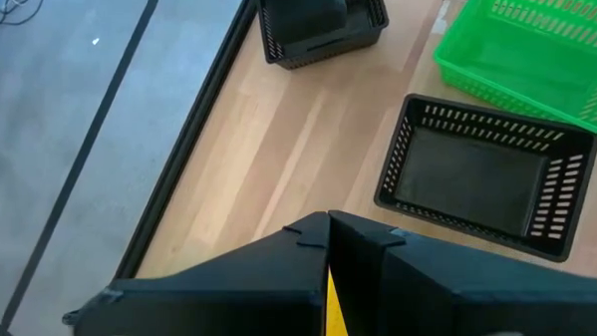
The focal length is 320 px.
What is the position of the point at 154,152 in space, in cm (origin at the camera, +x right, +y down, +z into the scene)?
(-66.5, -7.4, 148.1)

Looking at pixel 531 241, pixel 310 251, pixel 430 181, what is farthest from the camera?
pixel 430 181

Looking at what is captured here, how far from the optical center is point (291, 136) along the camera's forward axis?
440mm

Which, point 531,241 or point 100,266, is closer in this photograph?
point 531,241

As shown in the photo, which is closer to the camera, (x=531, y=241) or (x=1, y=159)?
(x=531, y=241)

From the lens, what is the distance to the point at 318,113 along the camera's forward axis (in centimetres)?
43.7

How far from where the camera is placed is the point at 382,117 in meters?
0.411

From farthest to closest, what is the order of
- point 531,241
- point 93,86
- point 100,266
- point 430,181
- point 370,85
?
point 93,86, point 100,266, point 370,85, point 430,181, point 531,241

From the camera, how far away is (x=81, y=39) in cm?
177.9

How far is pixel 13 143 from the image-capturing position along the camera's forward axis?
1763mm

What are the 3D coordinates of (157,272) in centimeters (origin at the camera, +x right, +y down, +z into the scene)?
(-20.3, 15.1, 45.8)

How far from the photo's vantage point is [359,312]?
67 mm

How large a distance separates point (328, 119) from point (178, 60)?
136.4 centimetres

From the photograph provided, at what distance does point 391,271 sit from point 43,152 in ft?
7.007

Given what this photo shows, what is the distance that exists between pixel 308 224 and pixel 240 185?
36.4 centimetres

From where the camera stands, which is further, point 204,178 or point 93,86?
point 93,86

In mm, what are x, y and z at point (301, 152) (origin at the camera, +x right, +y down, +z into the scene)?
(4, -21, 432)

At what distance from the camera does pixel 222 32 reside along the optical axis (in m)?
1.516

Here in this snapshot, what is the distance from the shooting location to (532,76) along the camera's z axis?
1.155 feet

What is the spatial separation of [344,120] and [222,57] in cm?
21.1

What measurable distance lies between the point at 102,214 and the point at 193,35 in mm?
963

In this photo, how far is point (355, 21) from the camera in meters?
0.445

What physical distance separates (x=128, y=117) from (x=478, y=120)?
1.630 m
